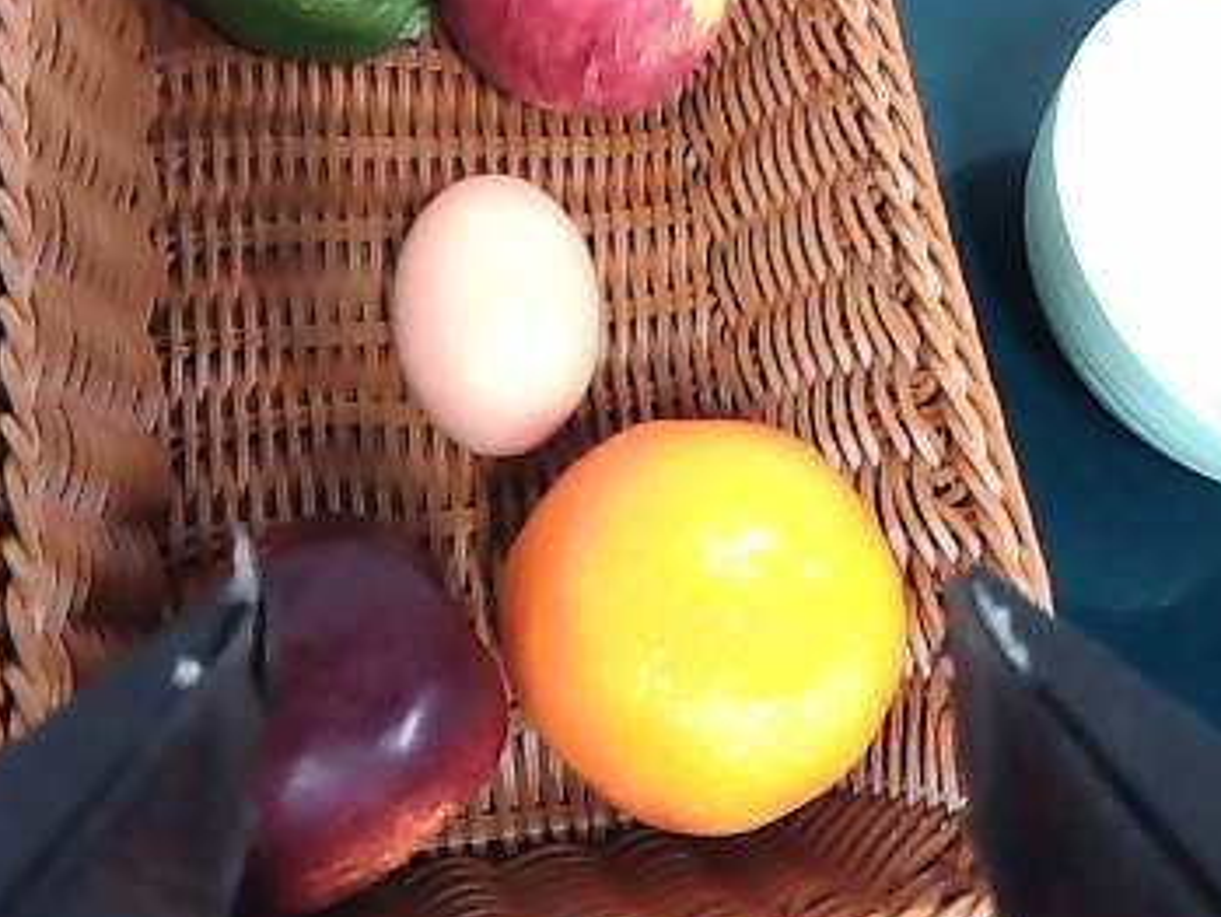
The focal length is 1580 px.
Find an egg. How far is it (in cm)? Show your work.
Position in the image: (498, 309)
Edge pixels: (496, 176), (496, 453)
Size in pixels = 453 − 176 = 277 px
Actual size ≈ 5.9 cm
Depth = focal length × actual size ÷ size in pixels = 1580 × 5.9 ÷ 277 = 33.7 cm
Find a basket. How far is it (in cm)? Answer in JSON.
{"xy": [187, 204], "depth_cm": 35.3}
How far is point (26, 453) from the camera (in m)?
0.27
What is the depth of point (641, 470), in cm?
30.0
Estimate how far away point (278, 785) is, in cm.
25.8
